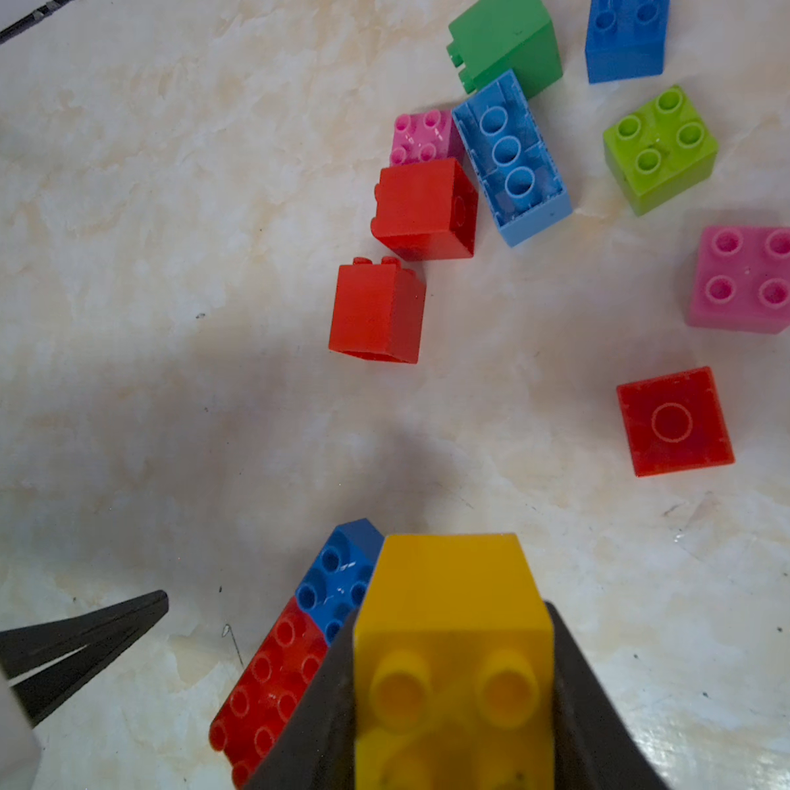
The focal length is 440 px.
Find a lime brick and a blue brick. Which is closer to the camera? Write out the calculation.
Lime brick: at (661, 146), depth ≈ 17.3 cm
Blue brick: at (530, 201), depth ≈ 19.4 cm
Compare the depths: 17.3 < 19.4
Answer: lime brick
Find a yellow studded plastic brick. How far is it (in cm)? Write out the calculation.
Position in the image: (455, 629)
Opposite edges: (354, 663), (553, 662)
Size in pixels = √((553 - 354)² + (663 - 662)²) = 199 px
Physical size ≈ 3.2 cm
Distance from the camera = focal length · physical size / size in pixels = 440 · 3.2 / 199 = 7.1 cm
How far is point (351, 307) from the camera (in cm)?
20.8
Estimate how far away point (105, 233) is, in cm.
34.2
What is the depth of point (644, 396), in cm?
16.4
